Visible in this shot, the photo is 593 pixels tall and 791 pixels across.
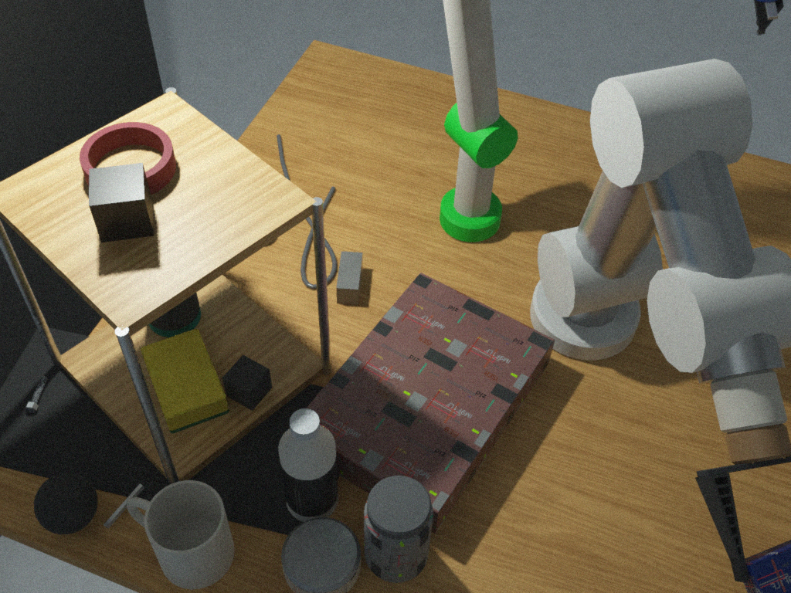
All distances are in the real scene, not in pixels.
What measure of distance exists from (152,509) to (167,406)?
0.151 metres

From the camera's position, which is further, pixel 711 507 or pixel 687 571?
pixel 687 571

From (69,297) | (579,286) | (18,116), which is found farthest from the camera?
(69,297)

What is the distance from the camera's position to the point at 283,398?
1.124 m

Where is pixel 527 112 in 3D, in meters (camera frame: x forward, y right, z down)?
(1.502, 0.218, -0.303)

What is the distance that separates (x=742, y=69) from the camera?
2.819 m

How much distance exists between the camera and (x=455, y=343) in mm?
1134

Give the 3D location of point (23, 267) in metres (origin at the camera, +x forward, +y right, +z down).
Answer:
(1.611, -0.656, -0.051)

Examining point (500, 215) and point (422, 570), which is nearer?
point (422, 570)

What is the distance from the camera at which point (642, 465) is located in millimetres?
1094

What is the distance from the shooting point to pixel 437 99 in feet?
4.974

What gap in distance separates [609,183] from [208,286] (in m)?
0.554

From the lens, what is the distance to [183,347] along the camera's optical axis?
44.18 inches

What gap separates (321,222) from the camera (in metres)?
0.948

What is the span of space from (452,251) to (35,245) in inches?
23.65

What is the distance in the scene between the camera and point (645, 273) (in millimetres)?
1106

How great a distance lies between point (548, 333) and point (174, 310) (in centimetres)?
47.5
